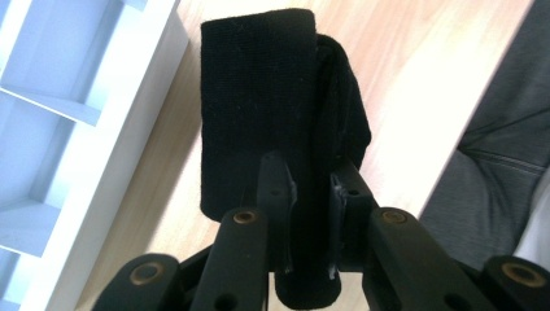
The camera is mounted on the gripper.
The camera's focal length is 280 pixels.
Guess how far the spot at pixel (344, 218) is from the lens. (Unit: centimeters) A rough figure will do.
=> ~8 centimetres
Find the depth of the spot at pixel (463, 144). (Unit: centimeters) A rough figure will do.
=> ~34 centimetres
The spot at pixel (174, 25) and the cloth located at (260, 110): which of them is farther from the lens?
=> The spot at pixel (174, 25)
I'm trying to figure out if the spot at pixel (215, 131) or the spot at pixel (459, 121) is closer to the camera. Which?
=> The spot at pixel (215, 131)
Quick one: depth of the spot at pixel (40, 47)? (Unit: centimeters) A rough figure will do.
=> ~14 centimetres
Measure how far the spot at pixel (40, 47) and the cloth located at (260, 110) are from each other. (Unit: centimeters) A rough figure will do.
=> ~13 centimetres
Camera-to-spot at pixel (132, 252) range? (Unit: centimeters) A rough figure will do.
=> ~20 centimetres
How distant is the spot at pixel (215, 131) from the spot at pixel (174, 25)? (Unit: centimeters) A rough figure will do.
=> ~9 centimetres
